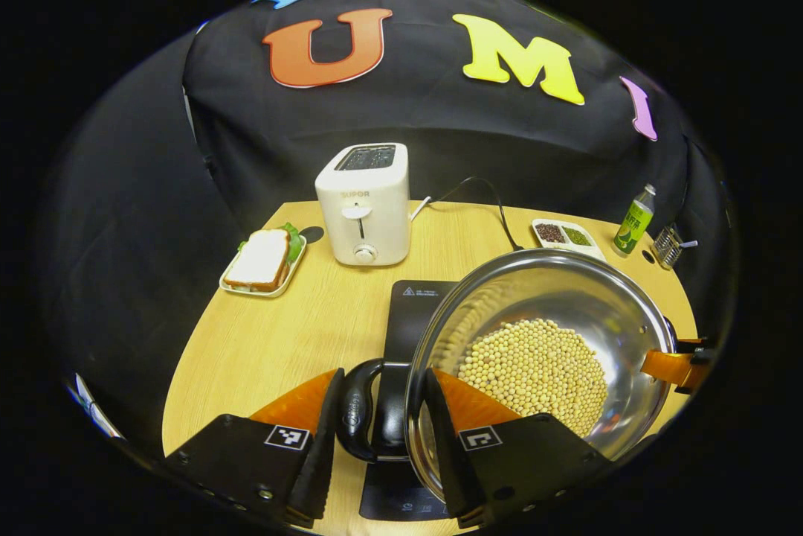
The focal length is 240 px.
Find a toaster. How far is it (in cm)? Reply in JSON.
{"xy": [363, 205], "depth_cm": 27.3}
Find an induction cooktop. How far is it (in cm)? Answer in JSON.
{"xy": [404, 313], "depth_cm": 25.0}
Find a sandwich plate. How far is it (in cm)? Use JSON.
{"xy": [263, 262], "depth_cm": 31.5}
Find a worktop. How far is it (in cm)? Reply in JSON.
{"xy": [274, 335], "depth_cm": 27.4}
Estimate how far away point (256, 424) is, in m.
0.063
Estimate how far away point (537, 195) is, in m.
0.515
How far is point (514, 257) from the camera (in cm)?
17.6
